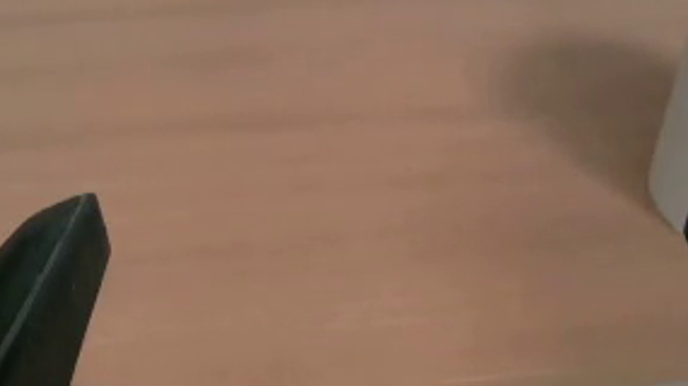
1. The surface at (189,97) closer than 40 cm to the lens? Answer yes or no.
No
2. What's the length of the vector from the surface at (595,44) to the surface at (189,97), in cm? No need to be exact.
The distance is about 33 cm.
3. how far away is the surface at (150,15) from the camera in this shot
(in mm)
The camera is 710 mm from the surface at (150,15).
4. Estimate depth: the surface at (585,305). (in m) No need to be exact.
The surface at (585,305) sits about 0.41 m away.
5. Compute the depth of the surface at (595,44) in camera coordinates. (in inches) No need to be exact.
Close to 25 in.
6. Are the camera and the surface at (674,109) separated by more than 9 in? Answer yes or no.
Yes
